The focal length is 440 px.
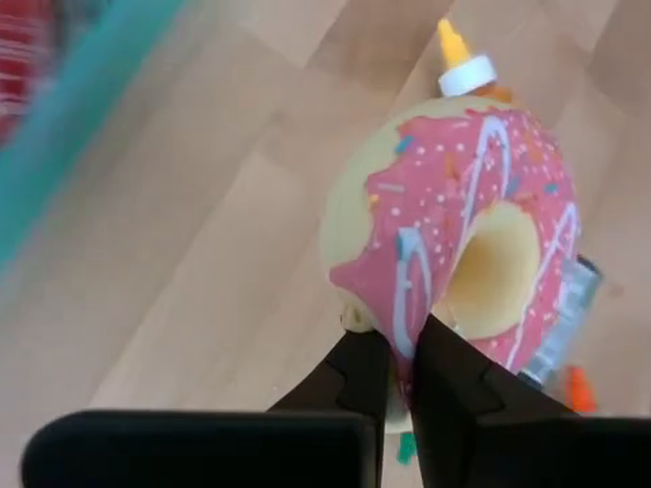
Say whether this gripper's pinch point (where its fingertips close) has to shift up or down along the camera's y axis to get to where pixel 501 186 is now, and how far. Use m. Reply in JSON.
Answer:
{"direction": "up", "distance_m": 0.035}

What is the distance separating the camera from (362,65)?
23.3cm

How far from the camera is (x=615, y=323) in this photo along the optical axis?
0.876 feet

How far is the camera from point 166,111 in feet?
0.68

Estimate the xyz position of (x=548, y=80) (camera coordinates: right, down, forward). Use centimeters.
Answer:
(13.8, -10.1, 26.3)

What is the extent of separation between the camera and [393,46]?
23.8cm

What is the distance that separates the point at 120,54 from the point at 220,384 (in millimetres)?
156

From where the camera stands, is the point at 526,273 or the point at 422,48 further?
the point at 422,48

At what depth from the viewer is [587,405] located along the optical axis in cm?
23.3

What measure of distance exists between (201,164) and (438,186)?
0.15 metres

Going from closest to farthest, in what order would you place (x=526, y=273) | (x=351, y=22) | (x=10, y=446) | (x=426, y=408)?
(x=426, y=408)
(x=526, y=273)
(x=10, y=446)
(x=351, y=22)

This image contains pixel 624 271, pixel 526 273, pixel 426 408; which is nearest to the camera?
pixel 426 408

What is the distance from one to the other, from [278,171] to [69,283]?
0.10 metres

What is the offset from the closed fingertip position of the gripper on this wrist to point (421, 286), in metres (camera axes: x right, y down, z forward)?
(0.003, -0.012, -0.022)

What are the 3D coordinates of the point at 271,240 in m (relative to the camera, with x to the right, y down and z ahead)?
(-0.026, -0.002, 0.216)

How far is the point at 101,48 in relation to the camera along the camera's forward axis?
0.651 ft

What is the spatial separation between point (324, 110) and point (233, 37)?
56 millimetres

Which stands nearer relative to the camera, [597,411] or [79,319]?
[79,319]

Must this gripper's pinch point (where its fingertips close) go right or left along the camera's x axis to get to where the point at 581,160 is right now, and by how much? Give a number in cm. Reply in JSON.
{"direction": "right", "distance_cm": 14.4}

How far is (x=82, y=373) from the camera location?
0.633 ft

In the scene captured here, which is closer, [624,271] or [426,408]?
[426,408]

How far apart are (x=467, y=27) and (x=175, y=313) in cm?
22.2

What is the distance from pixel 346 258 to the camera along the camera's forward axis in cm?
9.1

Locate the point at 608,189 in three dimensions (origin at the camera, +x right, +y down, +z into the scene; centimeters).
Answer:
(18.2, -3.5, 27.1)

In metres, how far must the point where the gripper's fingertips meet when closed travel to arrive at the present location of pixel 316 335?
0.12

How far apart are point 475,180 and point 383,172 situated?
0.02 metres

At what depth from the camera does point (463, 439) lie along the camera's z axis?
5.9cm
